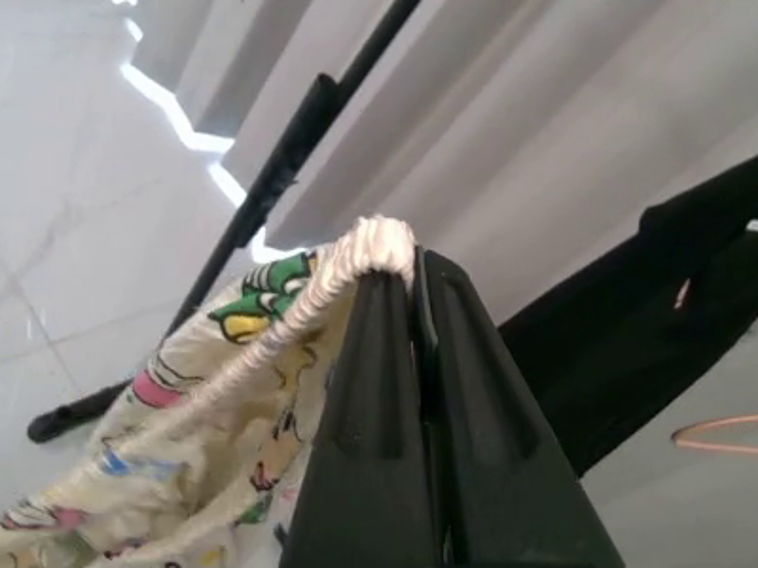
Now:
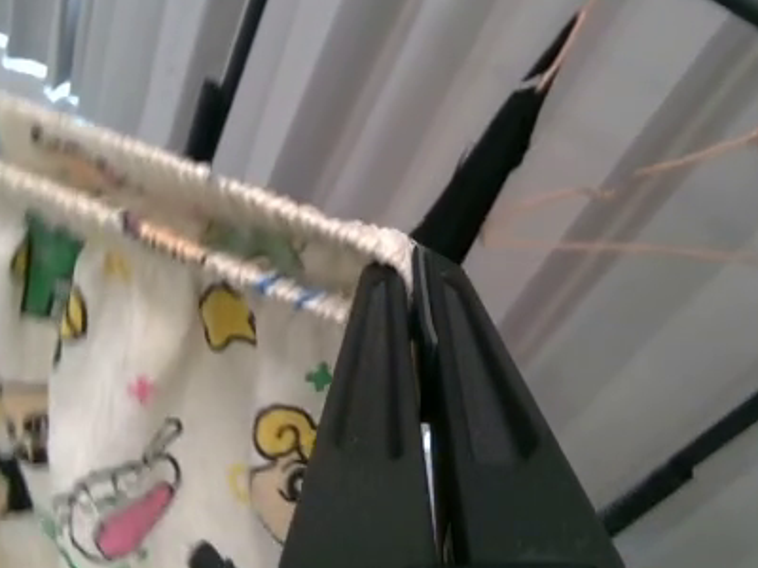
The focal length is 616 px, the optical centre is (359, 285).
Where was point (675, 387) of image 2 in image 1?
[755, 503]
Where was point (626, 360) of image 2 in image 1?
[706, 459]
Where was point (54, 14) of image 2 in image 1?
out of view
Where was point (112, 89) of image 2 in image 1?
[192, 12]
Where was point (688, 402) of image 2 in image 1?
out of view
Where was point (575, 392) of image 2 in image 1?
[636, 472]
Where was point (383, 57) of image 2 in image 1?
[515, 54]
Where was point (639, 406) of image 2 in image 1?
[706, 508]
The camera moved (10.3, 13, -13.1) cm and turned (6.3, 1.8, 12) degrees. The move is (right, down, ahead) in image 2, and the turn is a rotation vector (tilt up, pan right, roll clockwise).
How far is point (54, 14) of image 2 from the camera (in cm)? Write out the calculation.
Match in image 1: out of view, so can't triangulate
Estimated depth ≈ 173.0 cm
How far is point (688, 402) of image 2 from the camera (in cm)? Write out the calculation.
Match in image 1: out of view, so can't triangulate
Estimated depth ≈ 102.9 cm
